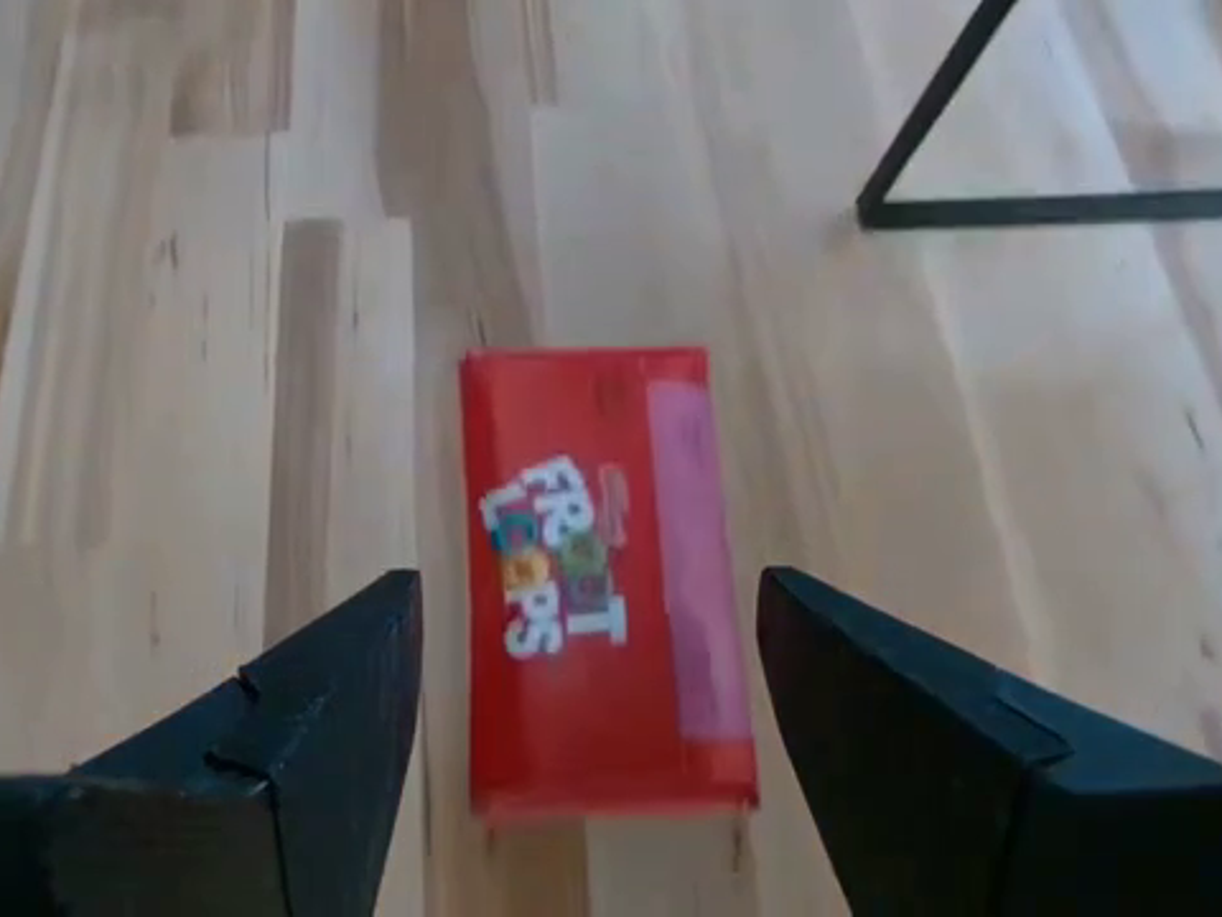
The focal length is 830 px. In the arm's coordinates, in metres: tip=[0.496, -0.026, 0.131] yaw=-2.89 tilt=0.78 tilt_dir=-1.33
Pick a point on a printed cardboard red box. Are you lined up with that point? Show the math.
Printed cardboard red box: pixel (612, 711)
Spot straight below the gripper: (596, 614)
Offset right in the image ≈ 0.002 m
Offset up in the image ≈ -0.014 m
Image right, in the arm's axes = (cos(yaw), sin(yaw)) = (cos(-2.89), sin(-2.89)) = (-0.969, -0.249)
Image up, in the arm's axes = (-sin(yaw), cos(yaw)) = (0.249, -0.969)
Move = offset right × image right + offset up × image up = 0.002 × (-0.969, -0.249) + (-0.014) × (0.249, -0.969) = (-0.005, 0.013) m
New position = tip + move = (0.496, -0.026) + (-0.005, 0.013) = (0.491, -0.013) m
Distance to move = √((-0.005)² + 0.013²) = 0.014 m
Lined up (within 0.02 m)? 0.014 < 0.02, so yes
